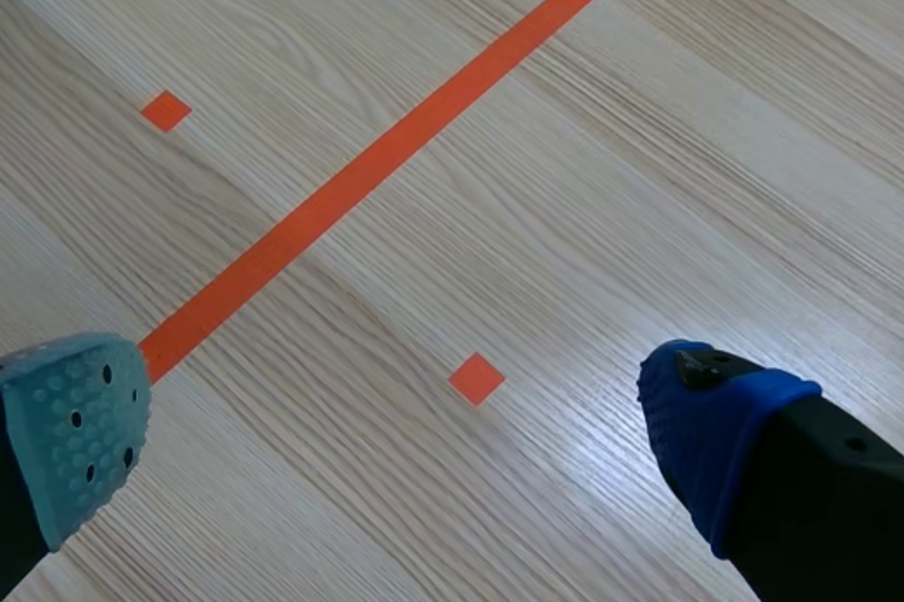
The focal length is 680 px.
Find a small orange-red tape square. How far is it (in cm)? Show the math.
Location: (475, 380)
Opposite edges: (461, 394), (490, 364)
Size in the image = sqrt((490 - 461)^2 + (394 - 364)^2) = 42 px
Real size ≈ 2.0 cm
Depth = focal length * real size / size in the image = 680 * 2.0 / 42 = 32.4 cm
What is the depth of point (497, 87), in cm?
37.6
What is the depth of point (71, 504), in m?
0.097
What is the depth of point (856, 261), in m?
0.358
